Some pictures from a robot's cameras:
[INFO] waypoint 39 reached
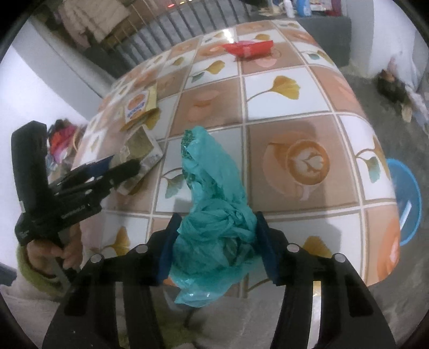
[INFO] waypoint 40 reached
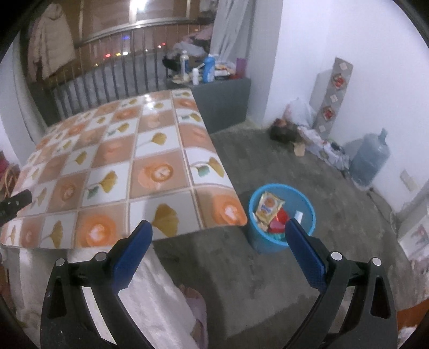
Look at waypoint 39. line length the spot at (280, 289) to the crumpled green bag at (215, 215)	0.08 metres
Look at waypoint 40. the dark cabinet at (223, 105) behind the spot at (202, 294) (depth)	0.62 metres
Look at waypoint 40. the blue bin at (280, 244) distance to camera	0.47 metres
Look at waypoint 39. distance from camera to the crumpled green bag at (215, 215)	0.10 metres
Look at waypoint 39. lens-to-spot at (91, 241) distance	0.19 metres
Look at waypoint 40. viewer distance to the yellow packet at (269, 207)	0.58 metres
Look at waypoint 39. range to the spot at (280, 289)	0.10 metres
